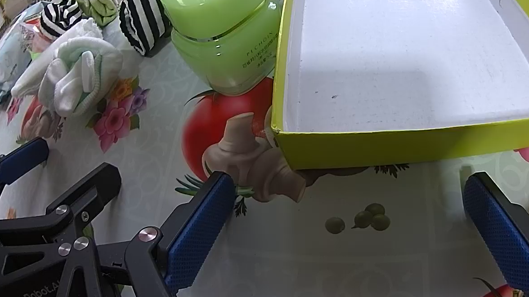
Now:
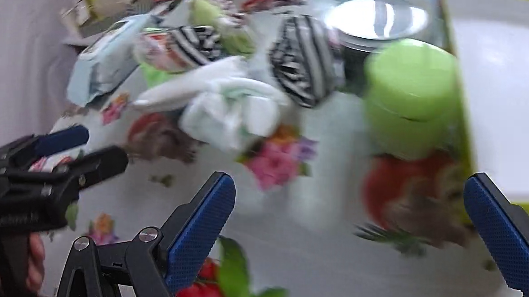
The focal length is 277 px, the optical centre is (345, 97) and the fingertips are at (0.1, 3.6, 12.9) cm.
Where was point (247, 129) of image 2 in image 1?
[82, 88]
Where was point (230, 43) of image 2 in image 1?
[92, 10]
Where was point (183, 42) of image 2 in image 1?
[45, 18]
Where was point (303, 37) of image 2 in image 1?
out of view
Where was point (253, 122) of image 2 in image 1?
[82, 80]
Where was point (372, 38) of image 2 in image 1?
out of view
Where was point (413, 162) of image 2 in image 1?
[238, 96]
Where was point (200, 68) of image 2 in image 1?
[57, 39]
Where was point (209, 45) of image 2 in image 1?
[66, 15]
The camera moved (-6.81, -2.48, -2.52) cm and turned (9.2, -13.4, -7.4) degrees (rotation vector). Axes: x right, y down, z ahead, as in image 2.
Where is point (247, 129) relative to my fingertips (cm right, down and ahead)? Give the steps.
In image 1: (82, 88)
Lens distortion: too large to triangulate
Estimated depth ≈ 17.2 cm
Right of the camera ≈ -6.4 cm
Down from the camera ≈ 2.1 cm
From the fingertips = (right, down, depth) − fingertips = (-6.4, 2.1, 17.2) − (0.1, 3.6, 12.9) = (-6.5, -1.5, 4.3) cm
Is that point where the fingertips would close? no
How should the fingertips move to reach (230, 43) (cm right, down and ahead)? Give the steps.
In image 1: (92, 10)
Lens distortion: too large to triangulate
Estimated depth ≈ 25.7 cm
Right of the camera ≈ -11.6 cm
Down from the camera ≈ -5.4 cm
From the fingertips = (right, down, depth) − fingertips = (-11.6, -5.4, 25.7) − (0.1, 3.6, 12.9) = (-11.7, -9.0, 12.8) cm
Is that point where the fingertips would close? no
